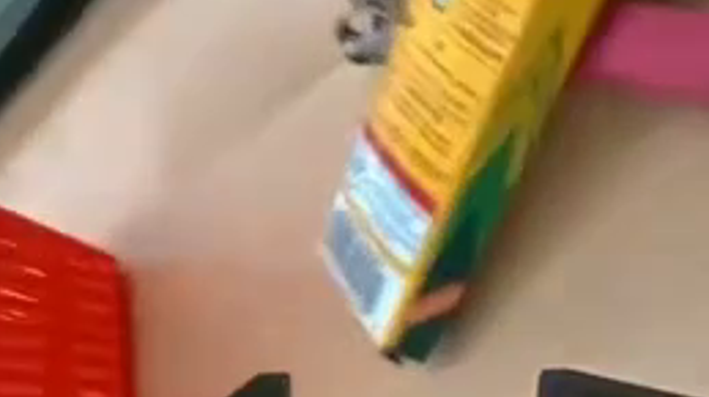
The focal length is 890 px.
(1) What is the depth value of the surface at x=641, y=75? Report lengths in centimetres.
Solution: 14.8 cm
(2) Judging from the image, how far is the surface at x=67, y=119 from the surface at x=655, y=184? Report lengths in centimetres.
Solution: 25.1 cm
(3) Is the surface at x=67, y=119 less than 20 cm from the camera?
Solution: no
